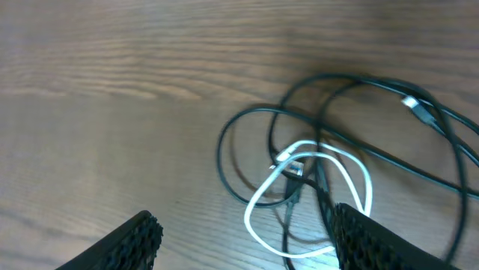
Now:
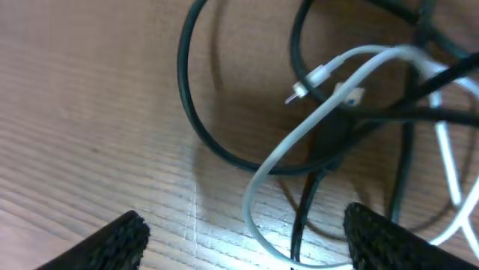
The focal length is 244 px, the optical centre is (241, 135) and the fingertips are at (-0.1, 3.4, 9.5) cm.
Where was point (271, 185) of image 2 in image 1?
[269, 214]
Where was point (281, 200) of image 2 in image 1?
[275, 221]
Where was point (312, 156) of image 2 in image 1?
[286, 197]
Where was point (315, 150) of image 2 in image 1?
[286, 195]
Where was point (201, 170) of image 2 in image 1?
[232, 208]
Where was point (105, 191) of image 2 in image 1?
[183, 224]
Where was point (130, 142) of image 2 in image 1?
[195, 196]
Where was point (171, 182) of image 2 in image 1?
[217, 216]
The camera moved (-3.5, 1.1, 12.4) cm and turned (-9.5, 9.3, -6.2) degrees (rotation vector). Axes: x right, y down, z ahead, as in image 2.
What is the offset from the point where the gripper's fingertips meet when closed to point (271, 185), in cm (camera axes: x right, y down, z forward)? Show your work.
Match in image 1: (269, 214)
Lens distortion: small
With the camera's turn undone = (269, 214) rotated by (9.5, -9.3, 6.2) degrees = (223, 171)
Shift in x = 223 - 271 = -48 px
Pixels from centre = 223 - 241 = -18 px
Depth = (focal length * move right - pixels from centre * move ahead) / shift = (244 * (-3.5) - (-18) * 12.4) / (-48) = (-854 - (-223.2)) / (-48) = -630.8 / (-48) = 13.1 cm
Right of the camera = (x - centre x) * depth / focal length = (271 - 241) * 13.1 / 244 = 1.6 cm
Down from the camera = (y - centre y) * depth / focal length = (185 - 135) * 13.1 / 244 = 2.7 cm
From the fingertips = (right, down, depth) - fingertips = (1.6, 2.7, 13.1) - (-0.1, 3.4, 9.5) = (1.7, -0.7, 3.6) cm
Between the fingers? no
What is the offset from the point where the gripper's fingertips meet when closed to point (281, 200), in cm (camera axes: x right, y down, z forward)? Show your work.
Match in image 1: (275, 221)
Lens distortion: small
With the camera's turn undone = (275, 221) rotated by (9.5, -9.3, 6.2) degrees = (228, 178)
Shift in x = 228 - 281 = -53 px
Pixels from centre = 228 - 241 = -13 px
Depth = (focal length * move right - pixels from centre * move ahead) / shift = (244 * (-3.5) - (-13) * 12.4) / (-53) = (-854 - (-161.2)) / (-53) = -692.8 / (-53) = 13.1 cm
Right of the camera = (x - centre x) * depth / focal length = (281 - 241) * 13.1 / 244 = 2.1 cm
Down from the camera = (y - centre y) * depth / focal length = (200 - 135) * 13.1 / 244 = 3.5 cm
From the fingertips = (right, down, depth) - fingertips = (2.1, 3.5, 13.1) - (-0.1, 3.4, 9.5) = (2.2, 0.1, 3.6) cm
Between the fingers? no
